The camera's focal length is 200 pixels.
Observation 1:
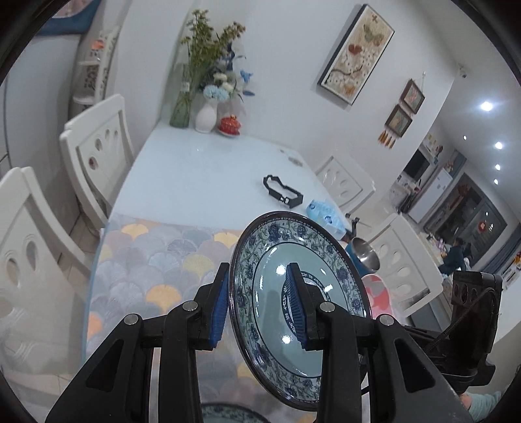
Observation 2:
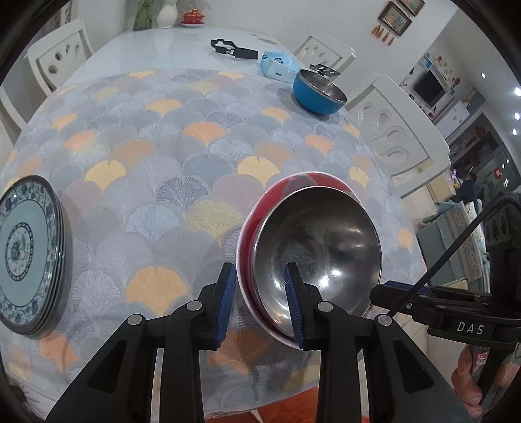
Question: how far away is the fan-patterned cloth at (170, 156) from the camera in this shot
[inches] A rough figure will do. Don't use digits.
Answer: nine inches

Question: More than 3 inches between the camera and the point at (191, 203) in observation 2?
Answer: yes

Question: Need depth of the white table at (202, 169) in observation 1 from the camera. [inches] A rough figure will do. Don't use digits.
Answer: twenty-four inches

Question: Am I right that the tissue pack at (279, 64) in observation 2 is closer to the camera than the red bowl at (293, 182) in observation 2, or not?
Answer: no

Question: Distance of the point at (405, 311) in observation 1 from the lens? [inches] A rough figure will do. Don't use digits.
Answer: twenty inches

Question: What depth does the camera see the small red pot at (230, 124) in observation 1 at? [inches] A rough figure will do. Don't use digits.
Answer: thirty-three inches

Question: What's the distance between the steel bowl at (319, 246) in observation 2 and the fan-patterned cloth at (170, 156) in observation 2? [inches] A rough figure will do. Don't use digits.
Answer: eight inches

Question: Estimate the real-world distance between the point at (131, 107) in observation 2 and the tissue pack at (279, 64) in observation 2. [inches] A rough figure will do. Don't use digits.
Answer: fourteen inches

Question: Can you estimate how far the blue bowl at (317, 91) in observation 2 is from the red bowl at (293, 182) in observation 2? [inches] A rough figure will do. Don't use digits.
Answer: eleven inches

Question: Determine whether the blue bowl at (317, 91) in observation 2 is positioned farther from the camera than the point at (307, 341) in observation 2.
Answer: yes

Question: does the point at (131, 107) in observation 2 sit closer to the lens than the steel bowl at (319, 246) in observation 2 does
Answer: no

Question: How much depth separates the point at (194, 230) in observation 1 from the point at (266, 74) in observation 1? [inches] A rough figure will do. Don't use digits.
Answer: fifteen inches

